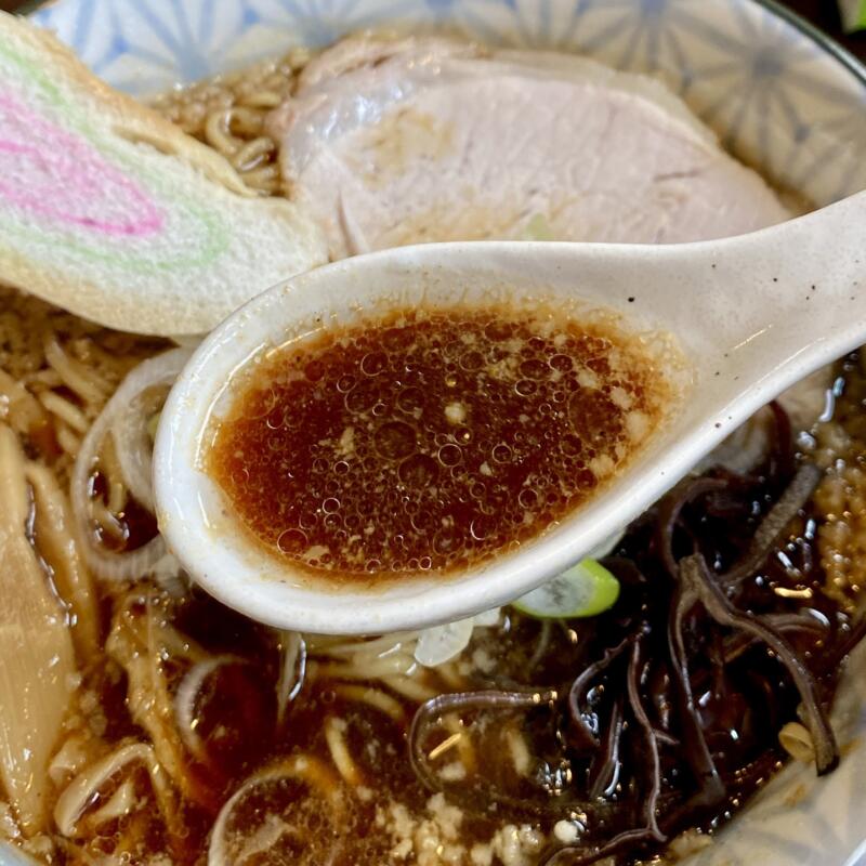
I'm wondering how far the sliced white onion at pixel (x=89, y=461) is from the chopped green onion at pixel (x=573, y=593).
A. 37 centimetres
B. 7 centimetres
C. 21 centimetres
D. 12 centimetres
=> B
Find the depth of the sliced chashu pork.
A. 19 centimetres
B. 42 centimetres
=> A
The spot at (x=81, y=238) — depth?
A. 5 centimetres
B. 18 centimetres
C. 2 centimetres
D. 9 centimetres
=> B
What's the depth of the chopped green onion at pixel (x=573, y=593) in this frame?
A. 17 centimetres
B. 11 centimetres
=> A
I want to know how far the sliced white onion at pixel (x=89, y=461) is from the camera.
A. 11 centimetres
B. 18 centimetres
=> B
